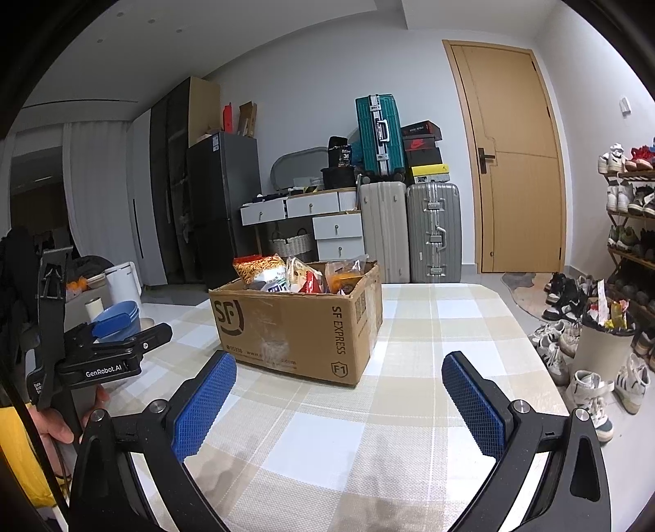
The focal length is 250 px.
camera to point <534, 390> distance pls
I need it in cm. Answer in JSON.
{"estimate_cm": 20.4}
camera to point <292, 337> distance pls
I need it in cm. Answer in JSON.
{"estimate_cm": 28.0}
camera to point <245, 126> distance pls
I need it in cm. Answer in JSON.
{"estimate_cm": 221.9}
camera to point <456, 349> distance pls
I need it in cm. Answer in JSON.
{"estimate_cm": 31.6}
